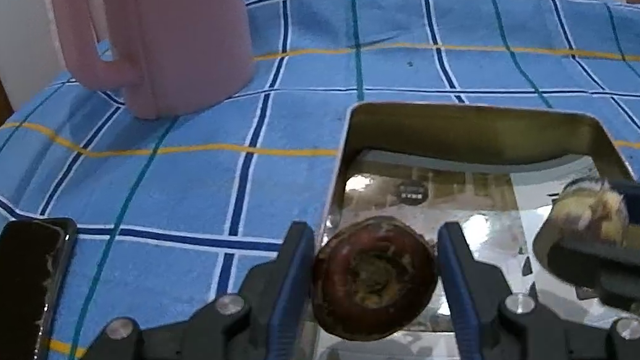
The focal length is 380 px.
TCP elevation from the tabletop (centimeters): 5
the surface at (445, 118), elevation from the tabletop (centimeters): 4
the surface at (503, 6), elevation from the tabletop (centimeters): 4
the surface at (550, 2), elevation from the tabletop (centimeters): 5
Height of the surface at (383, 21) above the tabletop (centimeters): 2
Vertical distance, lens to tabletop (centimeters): 15
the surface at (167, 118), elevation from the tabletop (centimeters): 0
